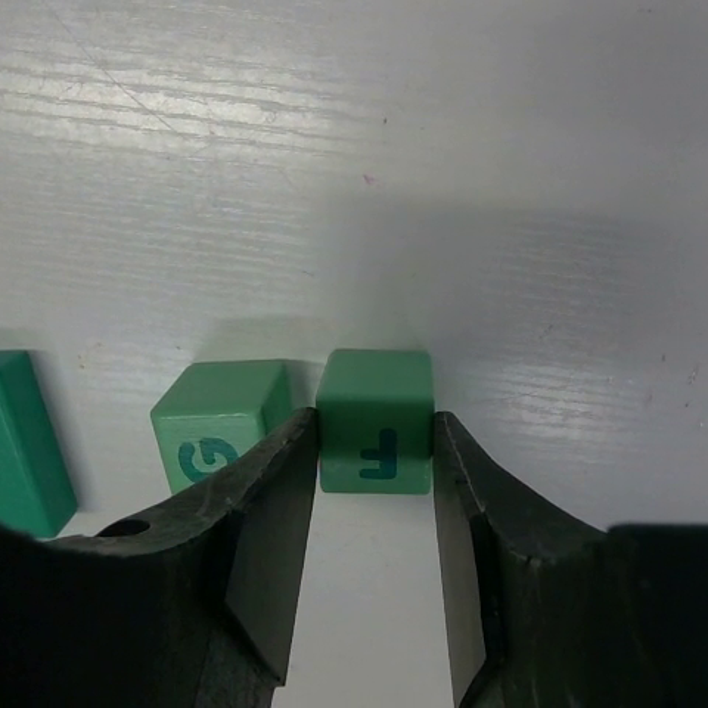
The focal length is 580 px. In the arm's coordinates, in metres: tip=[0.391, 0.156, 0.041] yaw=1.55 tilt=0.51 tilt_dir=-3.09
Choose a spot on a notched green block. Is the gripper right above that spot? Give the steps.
Notched green block: pixel (375, 394)
Spot straight below the gripper: (373, 424)
Error right in the picture ≈ 0.000 m
Error up in the picture ≈ 0.008 m
Picture right, in the arm's axes = (cos(yaw), sin(yaw)) = (cos(1.55), sin(1.55)) = (0.021, 1.000)
Picture up, in the arm's axes = (-sin(yaw), cos(yaw)) = (-1.000, 0.021)
Move = error right × picture right + error up × picture up = 0.000 × (0.021, 1.000) + 0.008 × (-1.000, 0.021) = (-0.008, 0.000) m
New position = tip + move = (0.391, 0.156) + (-0.008, 0.000) = (0.383, 0.156) m
Length of the move = √((-0.008)² + 0.000²) = 0.008 m
Lined up (within 0.02 m)? 0.008 < 0.02, so yes
